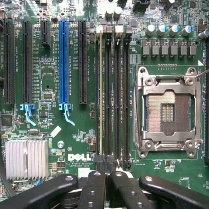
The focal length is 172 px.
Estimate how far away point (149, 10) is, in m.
0.19
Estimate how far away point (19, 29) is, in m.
0.19
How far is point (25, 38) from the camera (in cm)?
18.6
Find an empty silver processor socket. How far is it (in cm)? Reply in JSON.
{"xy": [167, 112], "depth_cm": 19.2}
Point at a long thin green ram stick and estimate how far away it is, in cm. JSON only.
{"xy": [100, 93], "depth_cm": 18.8}
